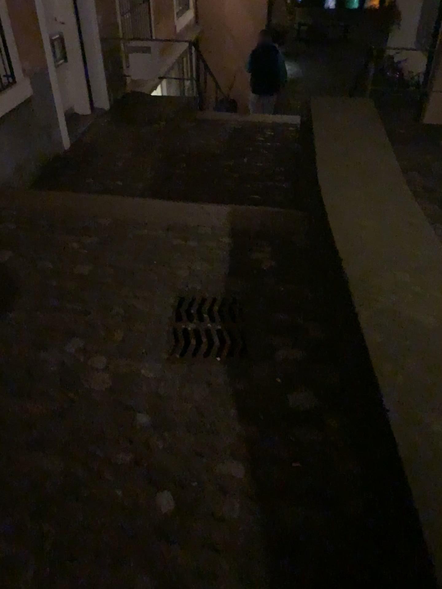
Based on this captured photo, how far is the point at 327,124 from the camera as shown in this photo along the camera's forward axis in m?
3.52

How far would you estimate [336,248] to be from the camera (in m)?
2.32

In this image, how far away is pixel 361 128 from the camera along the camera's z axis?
132 inches

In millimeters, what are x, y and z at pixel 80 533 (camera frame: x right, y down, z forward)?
(-441, 778, 1551)

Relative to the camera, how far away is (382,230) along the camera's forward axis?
2.36m

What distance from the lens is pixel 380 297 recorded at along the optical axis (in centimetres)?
197

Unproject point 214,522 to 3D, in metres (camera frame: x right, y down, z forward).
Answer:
(-0.02, 0.74, 1.55)

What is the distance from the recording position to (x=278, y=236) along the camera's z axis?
300 cm

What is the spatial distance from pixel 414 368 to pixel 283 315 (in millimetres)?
863

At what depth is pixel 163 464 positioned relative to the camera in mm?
1739

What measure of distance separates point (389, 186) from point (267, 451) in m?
1.65

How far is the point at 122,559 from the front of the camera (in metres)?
1.48

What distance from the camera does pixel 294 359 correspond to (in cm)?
217

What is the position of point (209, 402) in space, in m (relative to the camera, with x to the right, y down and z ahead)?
(-0.04, 0.46, 1.98)
